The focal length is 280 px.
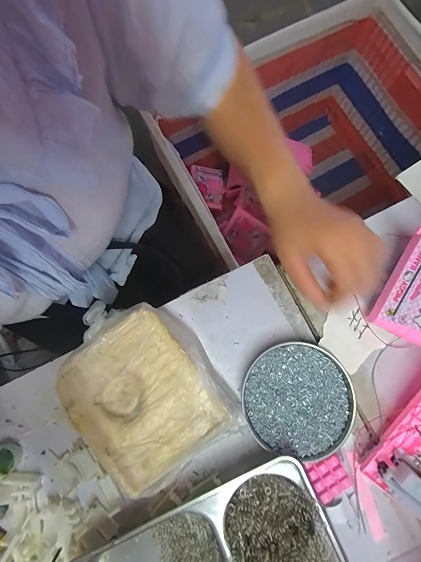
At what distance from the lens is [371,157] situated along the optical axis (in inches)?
44.10

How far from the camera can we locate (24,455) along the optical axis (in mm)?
350

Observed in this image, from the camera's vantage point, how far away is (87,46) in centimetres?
20.2

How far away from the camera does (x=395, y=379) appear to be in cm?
36.7

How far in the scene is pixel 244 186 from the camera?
1021 mm

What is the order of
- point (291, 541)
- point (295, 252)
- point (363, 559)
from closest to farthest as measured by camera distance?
point (295, 252) → point (291, 541) → point (363, 559)

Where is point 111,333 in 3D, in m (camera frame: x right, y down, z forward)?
(-0.123, 0.066, 0.343)

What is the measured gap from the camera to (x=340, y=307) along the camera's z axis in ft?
1.21

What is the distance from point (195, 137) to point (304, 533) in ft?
3.60

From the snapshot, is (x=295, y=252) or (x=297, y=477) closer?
(x=295, y=252)

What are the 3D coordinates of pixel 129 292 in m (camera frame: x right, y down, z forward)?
(-0.132, 0.018, 0.446)

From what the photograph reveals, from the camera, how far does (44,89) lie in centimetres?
19.0

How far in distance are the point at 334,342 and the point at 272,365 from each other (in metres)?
0.09

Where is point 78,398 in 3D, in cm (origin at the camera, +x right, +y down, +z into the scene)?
(-16.0, 14.3, 33.5)

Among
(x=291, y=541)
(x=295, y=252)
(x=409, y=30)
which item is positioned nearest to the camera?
(x=295, y=252)

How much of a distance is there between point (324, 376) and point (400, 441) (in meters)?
0.11

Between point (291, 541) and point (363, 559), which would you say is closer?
point (291, 541)

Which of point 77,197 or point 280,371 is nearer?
point 77,197

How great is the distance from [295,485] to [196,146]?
41.08 inches

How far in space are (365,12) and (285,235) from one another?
106.6cm

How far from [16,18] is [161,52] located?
10.7 cm

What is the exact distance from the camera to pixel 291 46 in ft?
3.04

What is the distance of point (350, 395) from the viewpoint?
345 mm
